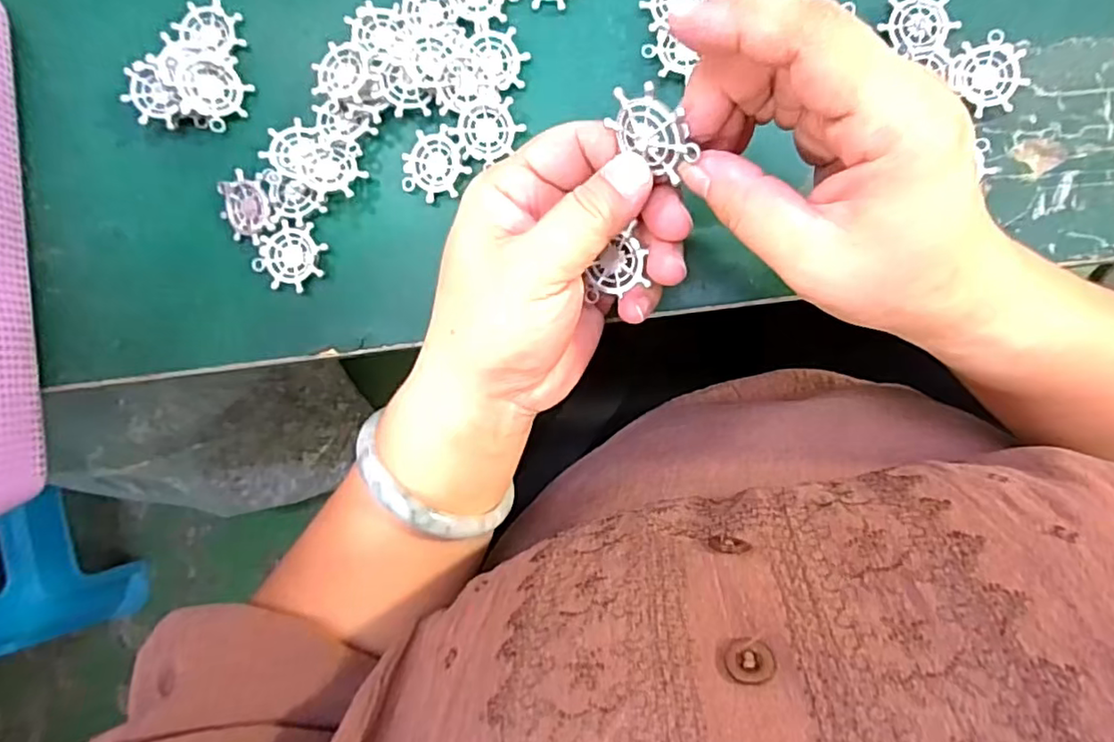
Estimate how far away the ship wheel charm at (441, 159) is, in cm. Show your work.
Opposite edges: (431, 133), (431, 203)
Physical span ≈ 3.3 cm
Span in pixels = 203 − 133 = 70 px
Focal length ≈ 610 px
Depth = focal length × physical span ÷ span in pixels = 610 × 3.3 ÷ 70 = 28.8 cm
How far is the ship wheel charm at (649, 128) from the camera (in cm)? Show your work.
Opposite edges: (613, 90), (692, 163)
Physical span ≈ 3.4 cm
Span in pixels = √((692 − 613)² + (163 − 90)²) = 108 px
Depth = focal length × physical span ÷ span in pixels = 610 × 3.4 ÷ 108 = 19.2 cm
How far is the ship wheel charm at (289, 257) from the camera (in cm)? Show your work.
Opposite edges: (256, 250), (327, 250)
Physical span ≈ 3.3 cm
Span in pixels = 327 − 256 = 71 px
Depth = focal length × physical span ÷ span in pixels = 610 × 3.3 ÷ 71 = 28.4 cm
